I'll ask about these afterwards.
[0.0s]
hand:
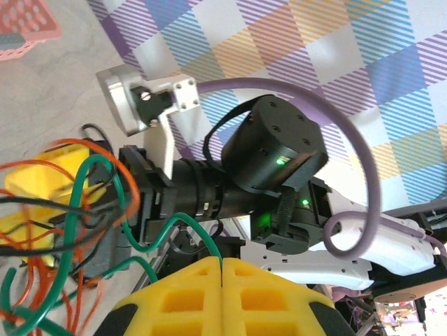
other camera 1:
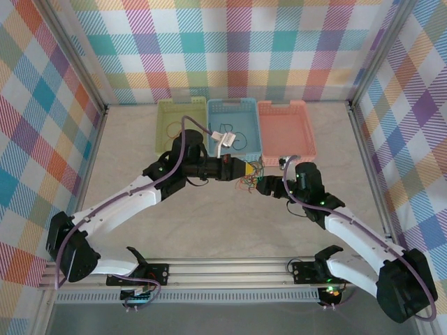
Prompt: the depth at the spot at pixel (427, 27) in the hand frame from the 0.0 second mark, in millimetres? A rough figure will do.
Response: 485

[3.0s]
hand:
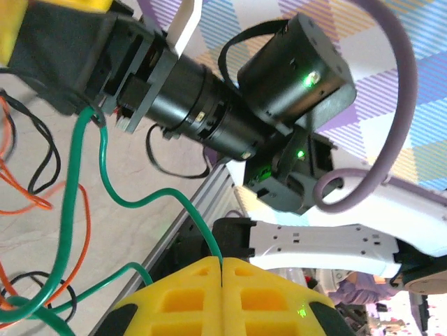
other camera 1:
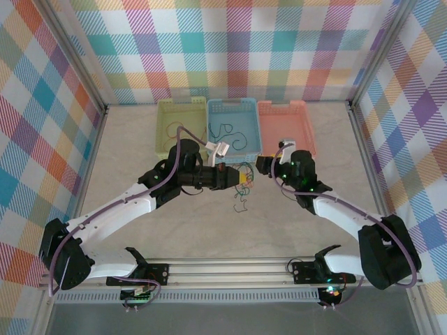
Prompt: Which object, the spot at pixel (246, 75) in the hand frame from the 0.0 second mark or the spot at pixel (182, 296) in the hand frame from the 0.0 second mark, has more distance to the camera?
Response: spot at pixel (246, 75) in the hand frame from the 0.0 second mark

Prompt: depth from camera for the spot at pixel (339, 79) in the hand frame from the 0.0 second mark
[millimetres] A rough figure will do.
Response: 561

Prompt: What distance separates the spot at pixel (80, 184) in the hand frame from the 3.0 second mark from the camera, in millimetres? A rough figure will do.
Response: 353

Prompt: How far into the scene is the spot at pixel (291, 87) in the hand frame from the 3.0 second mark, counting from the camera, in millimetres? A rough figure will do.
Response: 175

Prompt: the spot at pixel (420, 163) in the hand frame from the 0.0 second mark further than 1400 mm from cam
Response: nope

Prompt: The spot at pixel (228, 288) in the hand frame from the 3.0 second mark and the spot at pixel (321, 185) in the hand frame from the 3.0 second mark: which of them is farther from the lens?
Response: spot at pixel (321, 185) in the hand frame from the 3.0 second mark

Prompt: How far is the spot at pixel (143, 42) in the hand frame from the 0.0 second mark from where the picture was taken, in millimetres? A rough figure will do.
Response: 626

